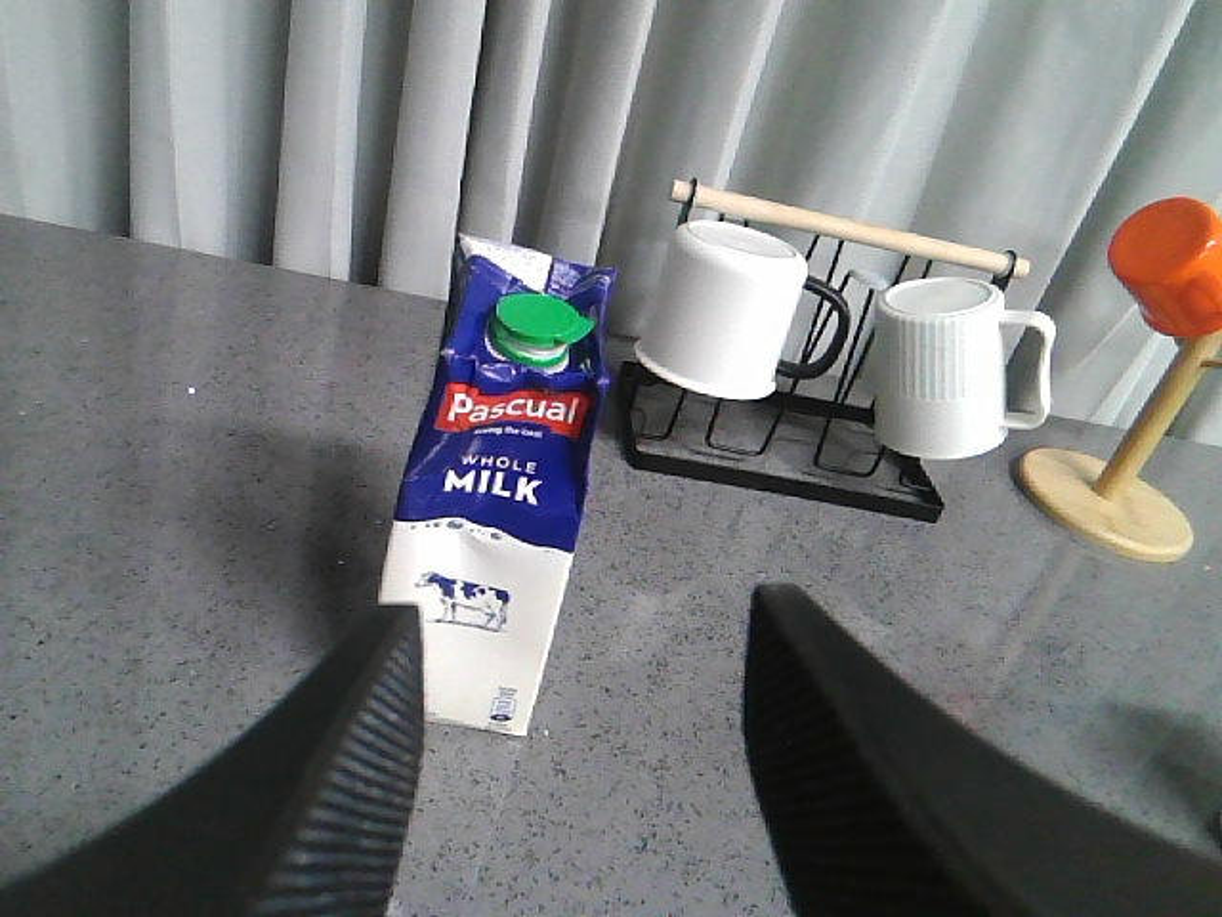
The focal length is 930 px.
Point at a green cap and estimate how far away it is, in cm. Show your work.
Position in the image: (531, 329)
Endpoints: (497, 309), (568, 345)
Apparent size = sqrt((568 - 497)^2 + (345 - 309)^2) = 80 px
Actual size ≈ 2.9 cm
Depth = focal length * actual size / apparent size = 930 * 2.9 / 80 = 33.7 cm
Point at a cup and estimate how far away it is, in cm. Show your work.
Position in the image: (940, 354)
Endpoints: (963, 277), (963, 457)
Apparent size = 457 - 277 = 180 px
Actual size ≈ 11.5 cm
Depth = focal length * actual size / apparent size = 930 * 11.5 / 180 = 59.4 cm
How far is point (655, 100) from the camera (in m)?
0.748
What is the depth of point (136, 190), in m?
0.721
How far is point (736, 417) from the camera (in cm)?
71.3
